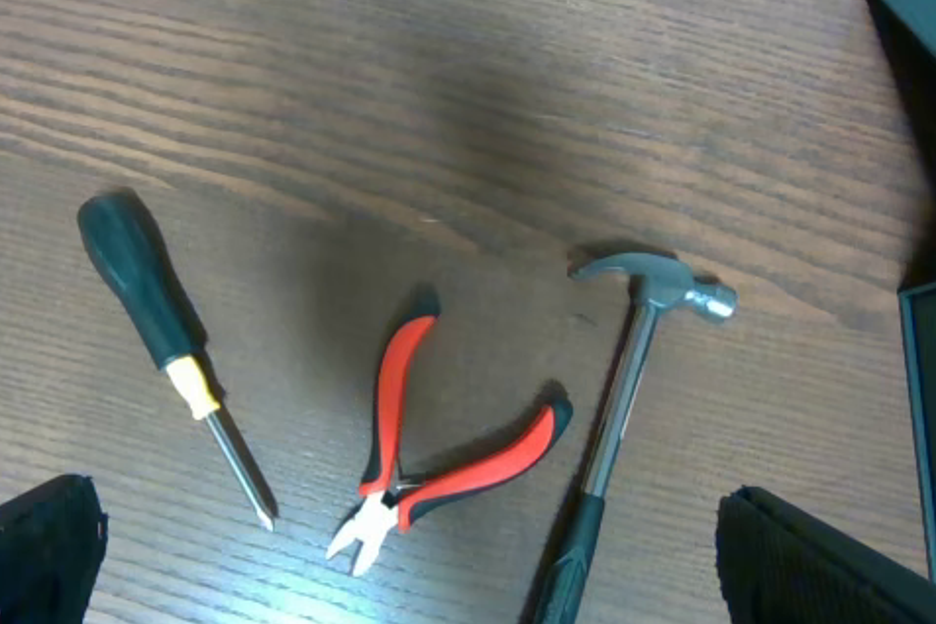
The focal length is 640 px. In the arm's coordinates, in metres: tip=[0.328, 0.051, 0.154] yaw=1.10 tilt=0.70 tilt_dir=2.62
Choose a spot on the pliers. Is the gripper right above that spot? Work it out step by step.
Pliers: pixel (395, 503)
Going straight down, the gripper lands at: (389, 474)
Gap right in the picture ≈ 0.002 m
Gap up in the picture ≈ -0.011 m
Picture right, in the arm's axes = (cos(yaw), sin(yaw)) = (cos(1.10), sin(1.10)) = (0.454, 0.891)
Picture up, in the arm's axes = (-sin(yaw), cos(yaw)) = (-0.891, 0.454)
Move = gap right × picture right + gap up × picture up = 0.002 × (0.454, 0.891) + (-0.011) × (-0.891, 0.454) = (0.011, -0.003) m
Target = tip + move = (0.328, 0.051) + (0.011, -0.003) = (0.339, 0.048) m
Length of the move = √(0.011² + (-0.003)²) = 0.011 m
Lined up (within 0.02 m)? 0.011 < 0.02, so yes
